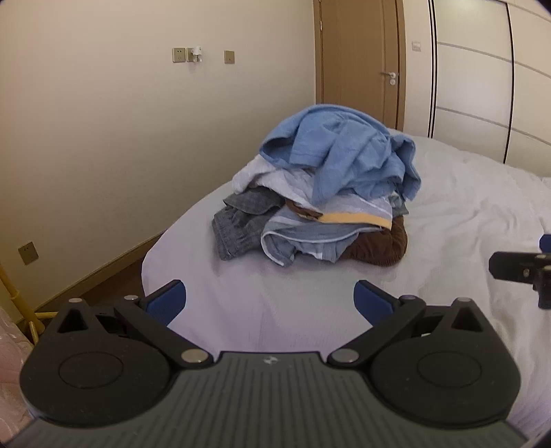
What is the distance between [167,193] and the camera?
4.499 ft

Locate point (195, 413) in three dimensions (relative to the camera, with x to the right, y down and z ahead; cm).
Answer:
(-1.6, 3.9, 4.2)

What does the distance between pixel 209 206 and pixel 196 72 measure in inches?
45.15

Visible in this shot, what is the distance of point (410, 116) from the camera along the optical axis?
208.0cm

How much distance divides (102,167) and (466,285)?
1.343m

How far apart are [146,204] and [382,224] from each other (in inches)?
51.26

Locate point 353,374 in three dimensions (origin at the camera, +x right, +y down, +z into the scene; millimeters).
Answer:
(20, 37, 54)

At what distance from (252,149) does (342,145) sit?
1.546 metres

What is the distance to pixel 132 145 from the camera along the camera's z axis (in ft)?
3.618

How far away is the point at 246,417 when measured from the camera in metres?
0.042

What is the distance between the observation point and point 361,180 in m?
0.273

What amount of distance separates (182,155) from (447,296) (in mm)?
1403

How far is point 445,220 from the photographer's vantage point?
40.1 centimetres

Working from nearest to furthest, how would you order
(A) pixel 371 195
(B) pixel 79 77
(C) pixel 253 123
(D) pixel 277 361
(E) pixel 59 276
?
(D) pixel 277 361 < (A) pixel 371 195 < (B) pixel 79 77 < (E) pixel 59 276 < (C) pixel 253 123

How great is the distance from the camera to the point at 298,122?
29.3 centimetres

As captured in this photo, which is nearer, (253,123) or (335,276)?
(335,276)

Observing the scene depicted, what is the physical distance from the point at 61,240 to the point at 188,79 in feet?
3.436

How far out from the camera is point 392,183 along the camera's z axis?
0.949ft

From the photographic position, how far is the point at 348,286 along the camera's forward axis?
28.4cm

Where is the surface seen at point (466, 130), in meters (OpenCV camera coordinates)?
(1.701, -0.833, 1.715)

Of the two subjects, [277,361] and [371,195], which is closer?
[277,361]

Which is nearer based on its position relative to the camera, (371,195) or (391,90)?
(371,195)

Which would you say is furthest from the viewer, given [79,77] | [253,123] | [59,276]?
[253,123]
